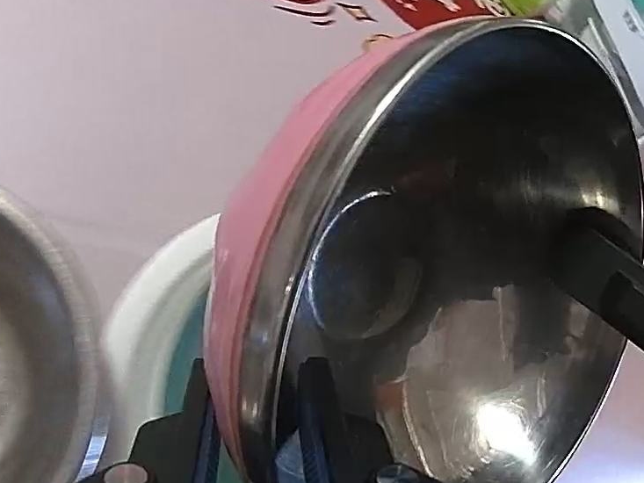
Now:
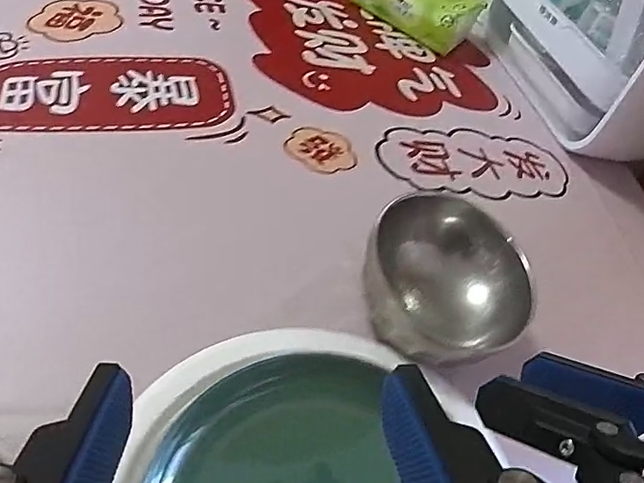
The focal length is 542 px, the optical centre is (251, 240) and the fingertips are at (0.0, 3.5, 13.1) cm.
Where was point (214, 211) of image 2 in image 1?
[290, 81]
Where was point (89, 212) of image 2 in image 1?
[169, 44]
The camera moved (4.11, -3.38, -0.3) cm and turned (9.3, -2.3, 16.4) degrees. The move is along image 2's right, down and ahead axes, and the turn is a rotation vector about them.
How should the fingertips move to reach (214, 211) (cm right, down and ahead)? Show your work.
In image 1: (290, 81)
Lens distortion: small
Without the rotation = (290, 81) rotated by (-9.3, 2.3, -16.4) degrees = (277, 164)
Parallax in x = 277 − 214 = 63 px
Pixels from centre = 277 − 251 = 26 px
Depth = (focal length × move right − pixels from centre × move ahead) / parallax = (542 × 4.11 − 26 × (-0.3)) / 63 = (2227.62 − (-7.8)) / 63 = 2235.42 / 63 = 35.5 cm
Right of the camera = (x − centre x) × depth / focal length = (214 − 251) × 35.5 / 542 = -2.4 cm
Down from the camera = (y − centre y) × depth / focal length = (211 − 240) × 35.5 / 542 = -1.9 cm
Offset = (right, down, depth) − fingertips = (-2.4, -1.9, 35.5) − (0.0, 3.5, 13.1) = (-2.4, -5.4, 22.4) cm
Is that point where the fingertips would close? no
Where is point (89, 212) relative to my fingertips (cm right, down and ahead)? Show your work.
In image 1: (169, 44)
Lens distortion: small
Without the rotation = (169, 44) rotated by (-9.3, 2.3, -16.4) degrees = (156, 165)
Parallax in x = 156 − 89 = 67 px
Pixels from centre = 156 − 251 = -95 px
Depth = (focal length × move right − pixels from centre × move ahead) / parallax = (542 × 4.11 − (-95) × (-0.3)) / 67 = (2227.62 − 28.5) / 67 = 2199.12 / 67 = 32.8 cm
Right of the camera ≈ -10.1 cm
Down from the camera ≈ -1.7 cm
Offset = (right, down, depth) − fingertips = (-10.1, -1.7, 32.8) − (0.0, 3.5, 13.1) = (-10.1, -5.2, 19.7) cm
Is that point where the fingertips would close? no
